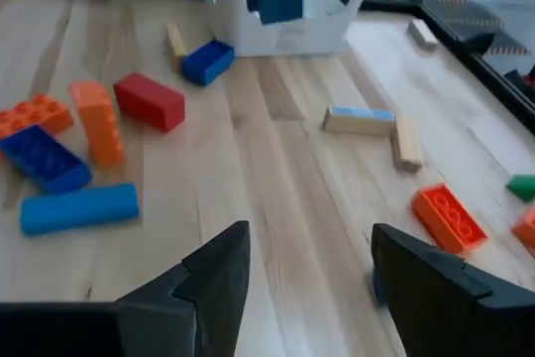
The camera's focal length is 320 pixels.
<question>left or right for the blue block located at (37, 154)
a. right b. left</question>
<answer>b</answer>
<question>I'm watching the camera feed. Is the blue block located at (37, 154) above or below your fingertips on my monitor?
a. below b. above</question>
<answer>b</answer>
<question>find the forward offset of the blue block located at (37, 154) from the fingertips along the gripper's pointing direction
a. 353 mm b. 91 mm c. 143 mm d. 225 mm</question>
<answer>c</answer>
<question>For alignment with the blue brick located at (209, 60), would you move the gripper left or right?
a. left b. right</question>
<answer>a</answer>
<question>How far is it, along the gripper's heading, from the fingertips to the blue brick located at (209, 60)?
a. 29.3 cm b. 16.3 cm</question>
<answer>a</answer>
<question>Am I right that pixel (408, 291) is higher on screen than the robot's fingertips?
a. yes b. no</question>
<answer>b</answer>
